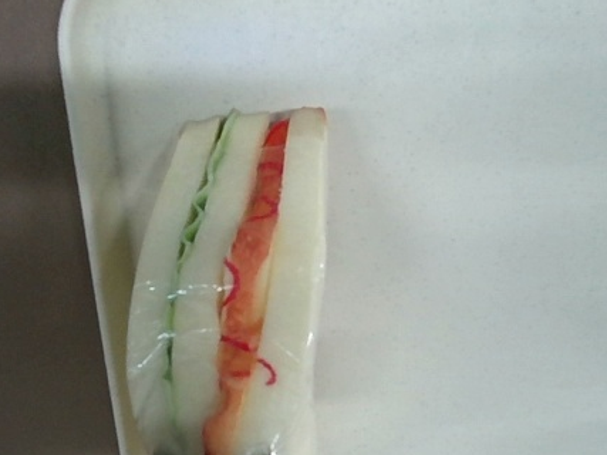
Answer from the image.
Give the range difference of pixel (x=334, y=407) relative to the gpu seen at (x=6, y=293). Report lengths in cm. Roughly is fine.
not visible
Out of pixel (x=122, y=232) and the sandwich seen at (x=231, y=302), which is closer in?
the sandwich seen at (x=231, y=302)
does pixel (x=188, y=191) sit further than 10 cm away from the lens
yes
